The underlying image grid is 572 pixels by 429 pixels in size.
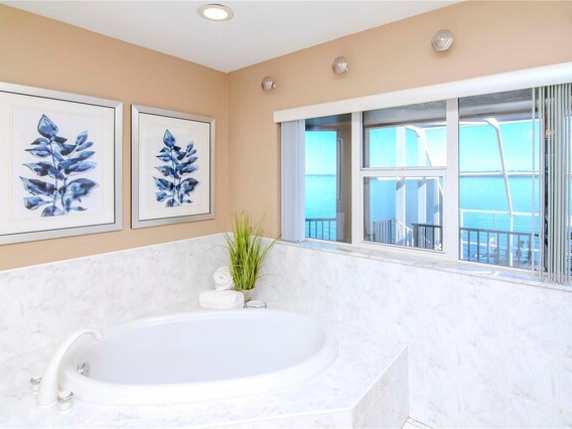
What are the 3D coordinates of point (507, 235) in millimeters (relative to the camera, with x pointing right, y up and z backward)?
(1258, -118, -2060)

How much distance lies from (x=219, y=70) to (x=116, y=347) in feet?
7.70

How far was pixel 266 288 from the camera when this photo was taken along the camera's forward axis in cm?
309

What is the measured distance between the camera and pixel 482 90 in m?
1.94

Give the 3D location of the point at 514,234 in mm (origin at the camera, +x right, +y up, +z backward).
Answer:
(1289, -111, -2046)

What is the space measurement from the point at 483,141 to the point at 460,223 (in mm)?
500

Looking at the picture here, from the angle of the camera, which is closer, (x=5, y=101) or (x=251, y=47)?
(x=5, y=101)

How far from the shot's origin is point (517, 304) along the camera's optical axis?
189cm

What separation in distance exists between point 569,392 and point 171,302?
2.58 meters

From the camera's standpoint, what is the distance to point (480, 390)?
2031mm

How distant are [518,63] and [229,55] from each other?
1994 millimetres

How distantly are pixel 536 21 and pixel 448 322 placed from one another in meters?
1.66

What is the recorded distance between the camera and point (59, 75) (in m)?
2.31

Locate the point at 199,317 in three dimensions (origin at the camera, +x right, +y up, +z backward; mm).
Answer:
(-621, -747, -2671)

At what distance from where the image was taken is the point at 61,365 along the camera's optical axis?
195 cm

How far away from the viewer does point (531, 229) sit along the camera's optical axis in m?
1.92

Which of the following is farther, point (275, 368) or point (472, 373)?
point (275, 368)

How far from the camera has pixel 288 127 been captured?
9.62ft

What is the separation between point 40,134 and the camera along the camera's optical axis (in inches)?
86.9

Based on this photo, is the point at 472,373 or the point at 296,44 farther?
the point at 296,44

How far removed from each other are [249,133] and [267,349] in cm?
178
